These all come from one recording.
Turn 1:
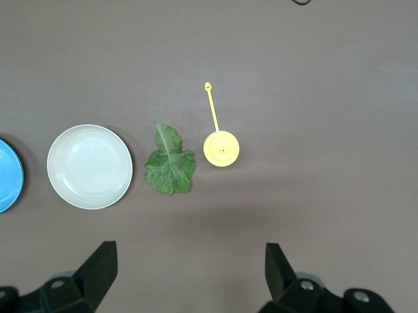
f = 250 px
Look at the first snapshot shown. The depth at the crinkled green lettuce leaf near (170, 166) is 59 centimeters.
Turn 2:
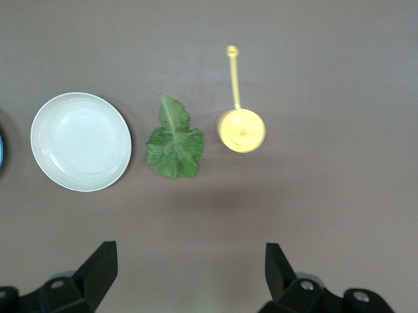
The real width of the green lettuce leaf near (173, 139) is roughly 11 centimeters.
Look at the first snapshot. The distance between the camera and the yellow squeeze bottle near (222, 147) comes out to 44 centimeters.
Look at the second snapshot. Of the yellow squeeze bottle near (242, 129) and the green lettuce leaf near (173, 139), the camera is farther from the green lettuce leaf.
